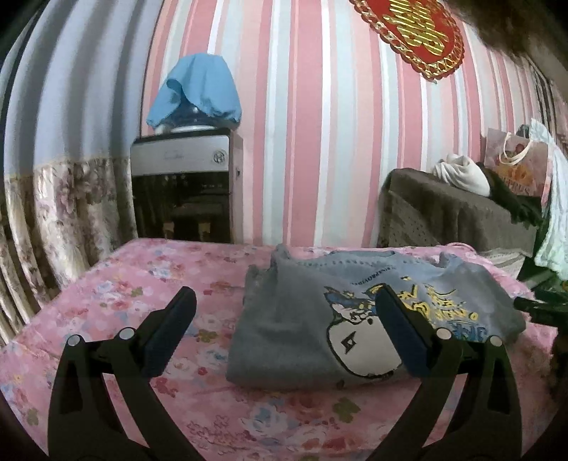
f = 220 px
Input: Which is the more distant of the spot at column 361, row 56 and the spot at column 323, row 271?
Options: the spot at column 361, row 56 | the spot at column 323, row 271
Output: the spot at column 361, row 56
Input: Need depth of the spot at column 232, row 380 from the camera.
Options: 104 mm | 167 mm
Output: 167 mm
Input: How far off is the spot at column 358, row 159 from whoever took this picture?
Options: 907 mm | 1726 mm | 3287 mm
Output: 907 mm
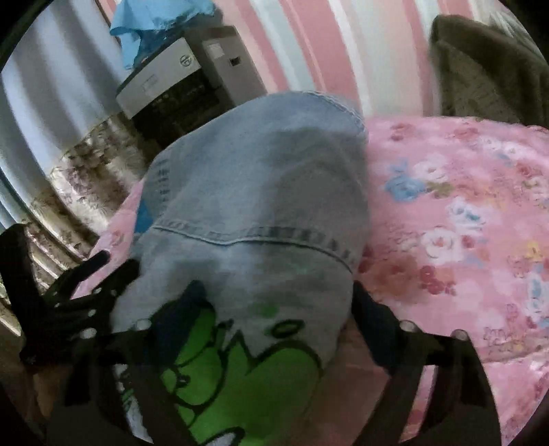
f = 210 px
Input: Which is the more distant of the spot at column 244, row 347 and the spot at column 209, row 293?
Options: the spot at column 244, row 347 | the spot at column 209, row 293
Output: the spot at column 209, row 293
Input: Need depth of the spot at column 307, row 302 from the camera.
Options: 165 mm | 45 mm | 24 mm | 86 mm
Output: 86 mm
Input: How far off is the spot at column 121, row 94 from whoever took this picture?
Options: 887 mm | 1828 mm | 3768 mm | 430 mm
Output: 430 mm
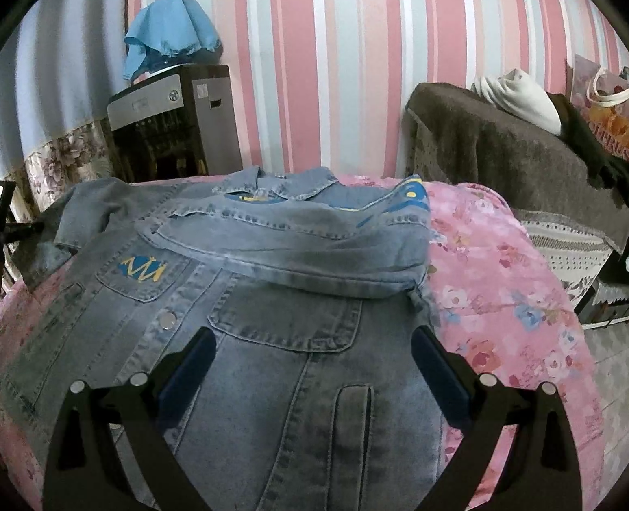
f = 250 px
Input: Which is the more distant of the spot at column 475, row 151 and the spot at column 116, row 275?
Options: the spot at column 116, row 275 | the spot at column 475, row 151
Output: the spot at column 475, row 151
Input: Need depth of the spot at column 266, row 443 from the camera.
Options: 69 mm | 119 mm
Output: 119 mm
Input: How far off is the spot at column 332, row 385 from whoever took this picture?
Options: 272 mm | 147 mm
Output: 147 mm
